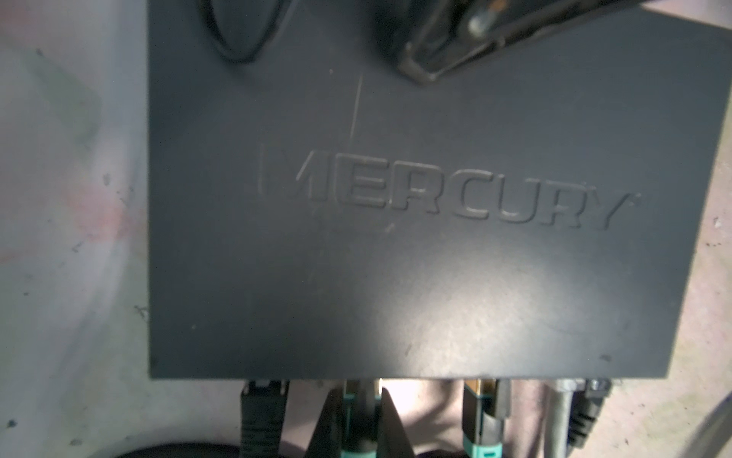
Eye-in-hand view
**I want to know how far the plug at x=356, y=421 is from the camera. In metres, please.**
Depth: 0.080 metres.

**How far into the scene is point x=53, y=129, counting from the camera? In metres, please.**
Estimated at 0.075 metres.

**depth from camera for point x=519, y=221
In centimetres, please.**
I'd estimate 6.8 centimetres.

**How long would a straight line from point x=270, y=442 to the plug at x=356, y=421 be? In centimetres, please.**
I'd say 3.0 centimetres.

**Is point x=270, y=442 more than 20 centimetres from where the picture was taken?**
no

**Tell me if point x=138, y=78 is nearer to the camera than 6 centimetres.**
no

